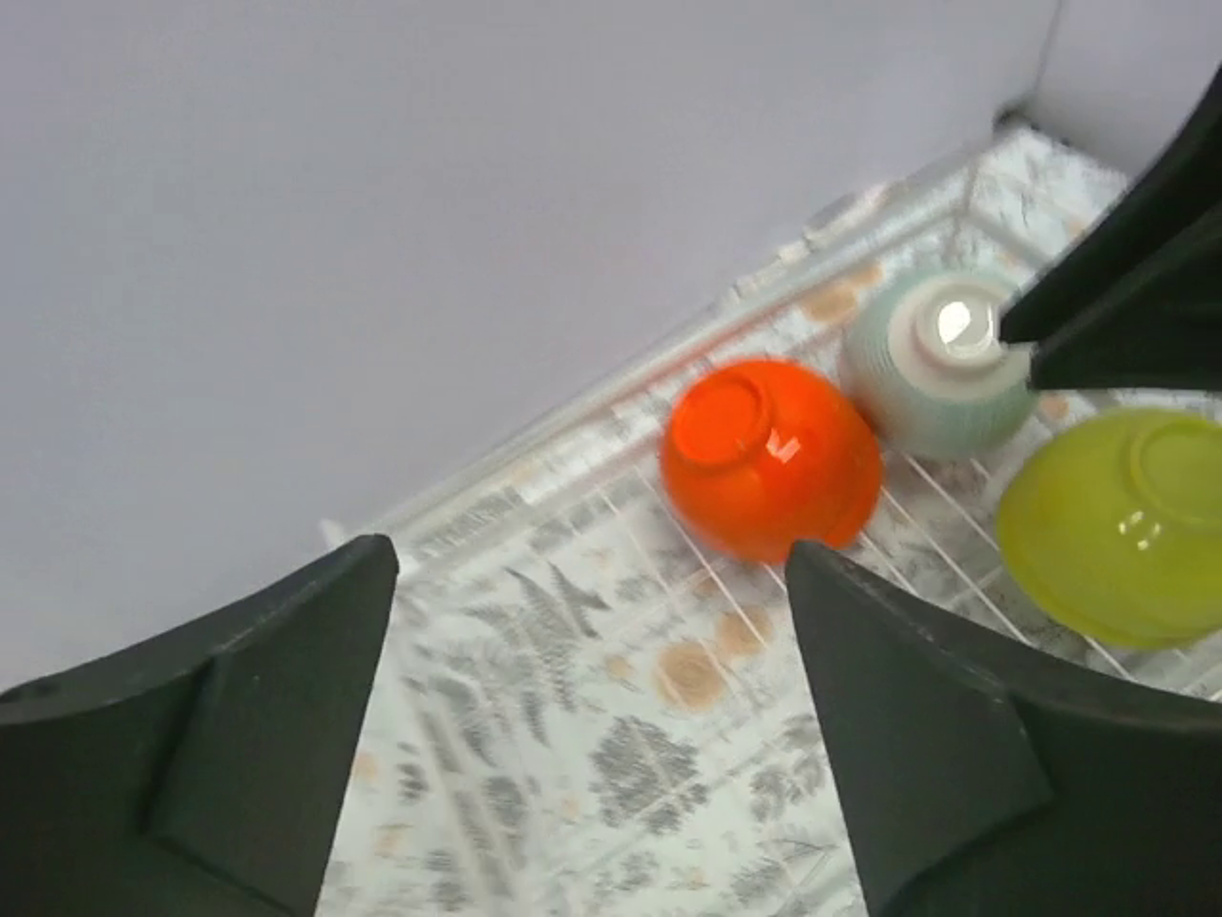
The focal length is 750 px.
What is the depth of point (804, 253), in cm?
60.0
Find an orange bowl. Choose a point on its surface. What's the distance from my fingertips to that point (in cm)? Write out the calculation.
Where the fingertips would meet: pixel (589, 556), depth ~ 14.9 cm
Orange bowl: pixel (770, 457), depth ~ 36.0 cm
Ahead = object depth - fingertip depth = 36.0 - 14.9 = 21.1 cm
Right of the fingertips ~ 8.5 cm
Down from the fingertips ~ -2.2 cm
Straight-line distance = sqrt(ahead**2 + right**2 + down**2) = sqrt(21.1**2 + 8.5**2 + (-2.2)**2) = 22.9 cm
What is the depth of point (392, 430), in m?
0.48
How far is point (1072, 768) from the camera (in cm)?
6.3
